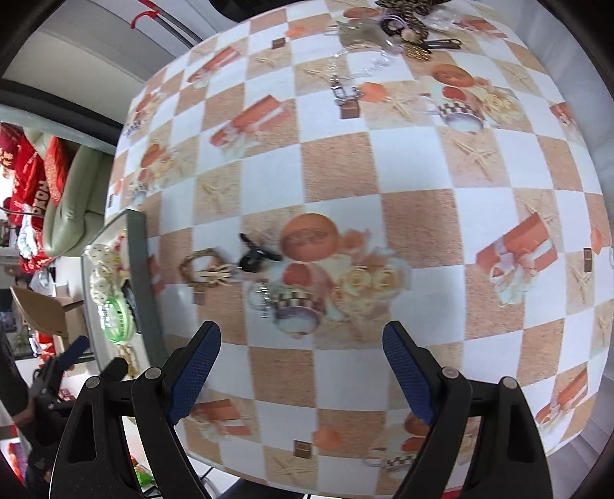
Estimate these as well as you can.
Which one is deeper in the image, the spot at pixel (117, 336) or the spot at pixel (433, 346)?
the spot at pixel (117, 336)
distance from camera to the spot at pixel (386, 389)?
17.5 cm or so.
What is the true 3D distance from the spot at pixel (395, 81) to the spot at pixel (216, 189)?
Roughly 22.7 cm in a straight line.
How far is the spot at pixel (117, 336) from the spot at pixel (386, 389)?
approx 40.6 cm
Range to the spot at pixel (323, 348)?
Roughly 19.5 cm from the viewpoint.
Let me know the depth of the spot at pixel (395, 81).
Close to 17.9 cm.
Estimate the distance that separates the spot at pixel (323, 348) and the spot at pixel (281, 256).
roughly 8.9 cm
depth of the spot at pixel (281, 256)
About 20.8 cm from the camera.
